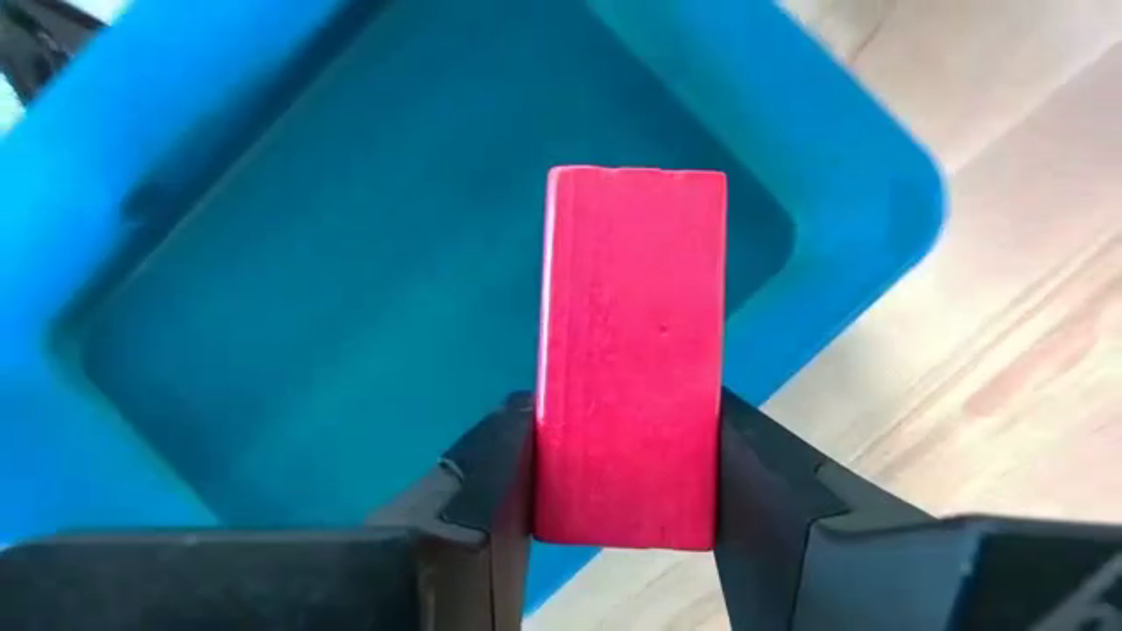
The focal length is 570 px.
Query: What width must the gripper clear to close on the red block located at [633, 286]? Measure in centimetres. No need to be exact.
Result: 3cm
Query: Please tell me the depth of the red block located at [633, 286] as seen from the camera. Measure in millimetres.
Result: 90mm
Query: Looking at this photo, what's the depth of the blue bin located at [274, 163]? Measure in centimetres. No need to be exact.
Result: 21cm
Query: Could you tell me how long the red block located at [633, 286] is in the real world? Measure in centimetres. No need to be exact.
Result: 6cm
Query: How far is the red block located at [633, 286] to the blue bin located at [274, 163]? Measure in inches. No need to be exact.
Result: 7in
